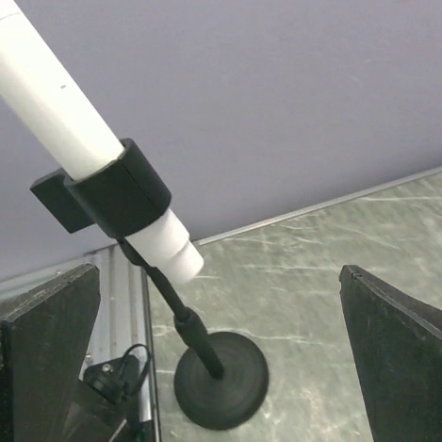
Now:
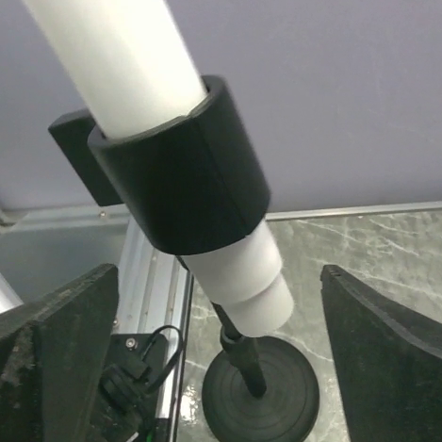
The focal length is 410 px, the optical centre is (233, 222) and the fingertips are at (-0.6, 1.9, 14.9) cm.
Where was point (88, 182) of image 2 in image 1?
[60, 217]
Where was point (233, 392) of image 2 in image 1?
[199, 380]
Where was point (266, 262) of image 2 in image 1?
[177, 234]
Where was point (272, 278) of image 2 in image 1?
[187, 242]
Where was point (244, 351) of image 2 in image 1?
[194, 330]
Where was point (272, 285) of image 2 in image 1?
[188, 246]
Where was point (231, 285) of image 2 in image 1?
[160, 249]
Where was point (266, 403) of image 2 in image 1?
[226, 381]
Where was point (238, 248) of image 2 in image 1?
[159, 226]
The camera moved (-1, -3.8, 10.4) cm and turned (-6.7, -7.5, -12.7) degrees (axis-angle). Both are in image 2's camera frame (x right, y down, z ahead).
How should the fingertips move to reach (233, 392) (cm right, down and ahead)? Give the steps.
Match in image 1: (199, 380)
Lens distortion: small
Without the rotation = (199, 380) rotated by (6.7, 7.5, 12.7) degrees = (225, 322)
Parallax in y = 322 − 392 = -70 px
Pixels from centre = 322 − 222 = 100 px
Depth = (focal length × move down − pixels from centre × move ahead) ÷ parallax = (410 × (-3.8) − 100 × 10.4) ÷ (-70) = (-1558 − 1040) ÷ (-70) = -2598 ÷ (-70) = 37.1 cm
Right of the camera = (x − centre x) × depth ÷ focal length = (233 − 233) × 37.1 ÷ 410 = 0.0 cm
Down from the camera = (y − centre y) × depth ÷ focal length = (392 − 222) × 37.1 ÷ 410 = 15.4 cm
From the fingertips = (right, down, depth) − fingertips = (0.0, 15.4, 37.1) − (-0.6, 1.9, 14.9) = (0.6, 13.5, 22.2) cm
Would closing now pinch that exact spot? no
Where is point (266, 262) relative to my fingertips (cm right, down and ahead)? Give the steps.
Match in image 1: (177, 234)
Lens distortion: small
Without the rotation = (177, 234) rotated by (6.7, 7.5, 12.7) degrees = (235, 180)
Parallax in y = 180 − 262 = -82 px
Pixels from centre = 180 − 222 = -42 px
Depth = (focal length × move down − pixels from centre × move ahead) ÷ parallax = (410 × (-3.8) − (-42) × 10.4) ÷ (-82) = (-1558 − (-436.8)) ÷ (-82) = -1121.2 ÷ (-82) = 13.7 cm
Right of the camera = (x − centre x) × depth ÷ focal length = (266 − 233) × 13.7 ÷ 410 = 1.1 cm
Down from the camera = (y − centre y) × depth ÷ focal length = (262 − 222) × 13.7 ÷ 410 = 1.3 cm
From the fingertips = (right, down, depth) − fingertips = (1.1, 1.3, 13.7) − (-0.6, 1.9, 14.9) = (1.7, -0.6, -1.2) cm
Would closing now pinch that exact spot? maybe
